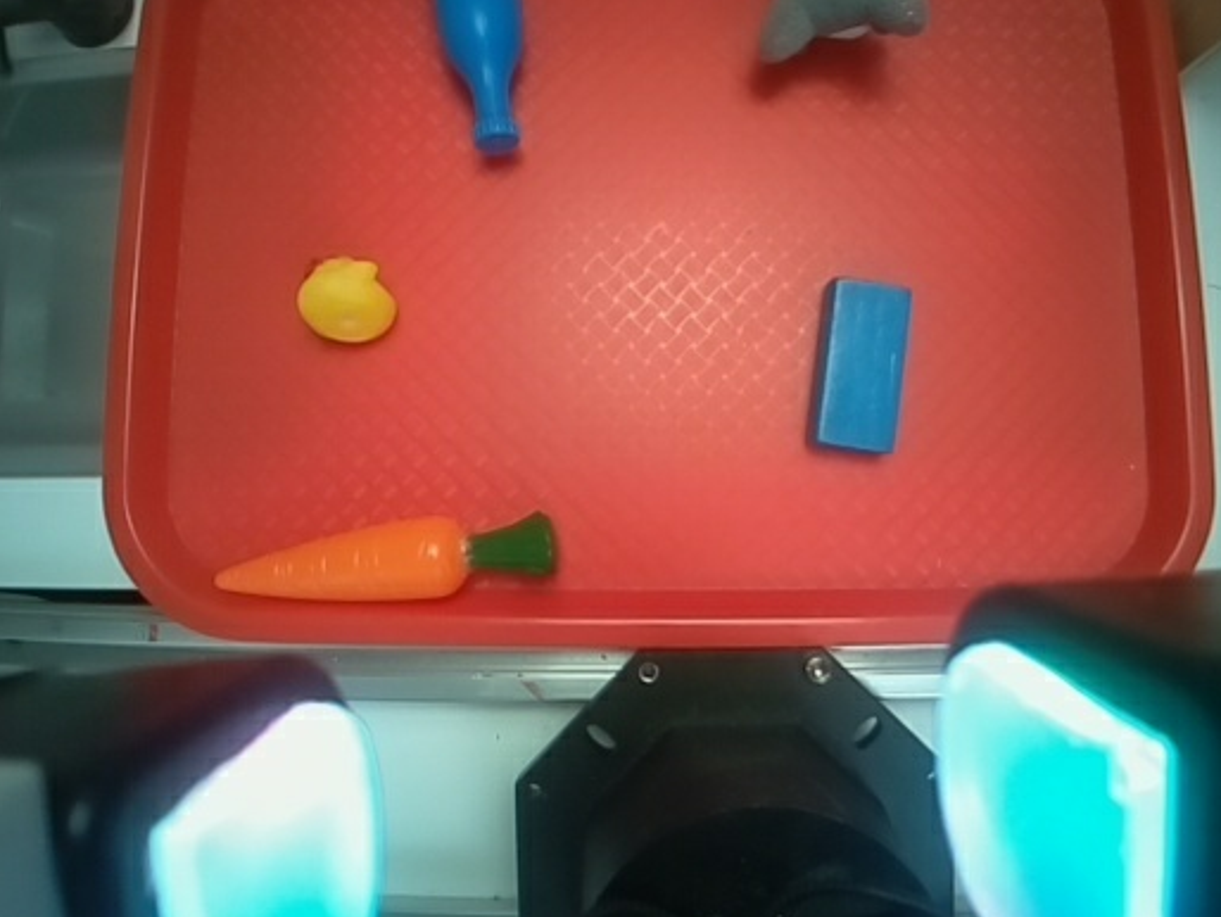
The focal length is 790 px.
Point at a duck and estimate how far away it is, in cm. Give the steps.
Position in the image: (348, 300)
Opposite edges: (298, 300), (395, 300)
Apparent size = 395 - 298 = 97 px
Physical size ≈ 3.4 cm
Depth = focal length · physical size / apparent size = 790 · 3.4 / 97 = 27.7 cm
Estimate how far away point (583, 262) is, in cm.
30.0
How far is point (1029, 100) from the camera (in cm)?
30.8
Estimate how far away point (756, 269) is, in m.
0.300
